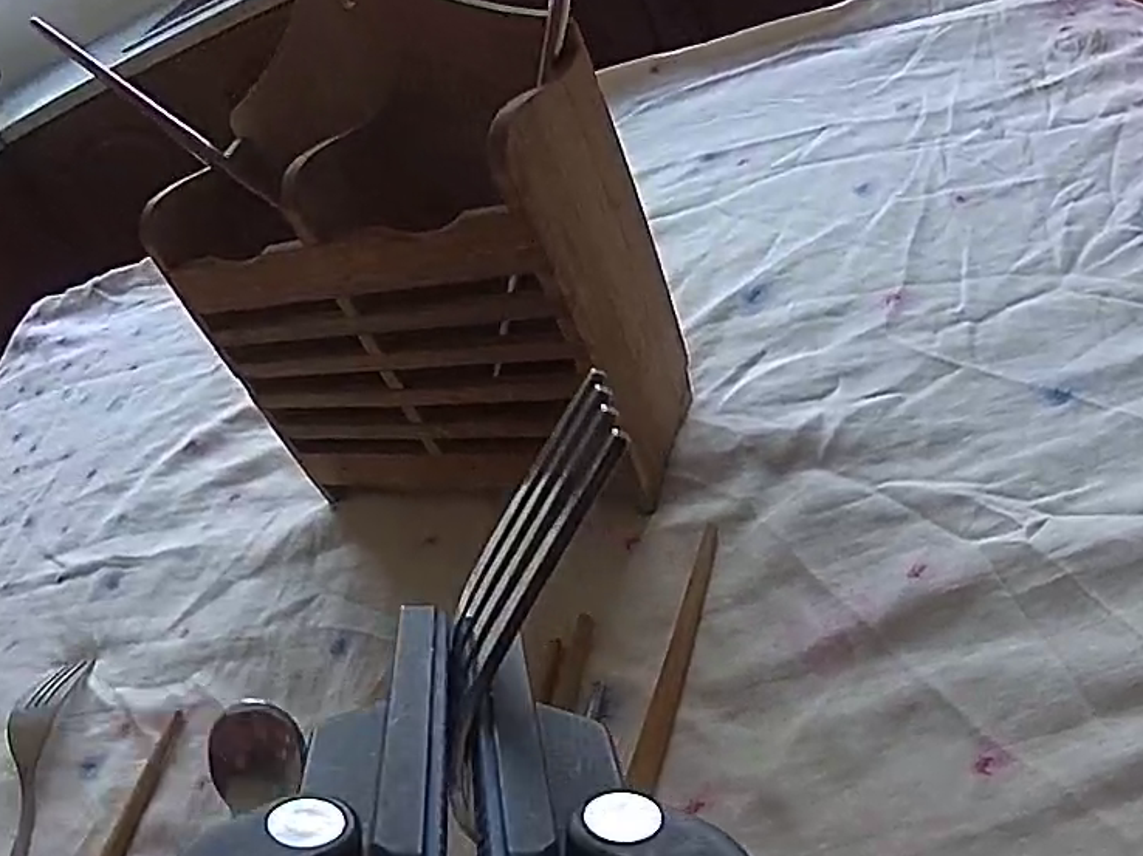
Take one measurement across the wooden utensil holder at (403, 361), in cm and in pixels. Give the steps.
Real size ≈ 15.2 cm
Edge pixels: (256, 403), (655, 253)
Apparent size = √((655 − 256)² + (403 − 253)²) = 426 px
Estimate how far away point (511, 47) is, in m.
0.278
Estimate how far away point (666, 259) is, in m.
0.410
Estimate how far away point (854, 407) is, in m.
0.295
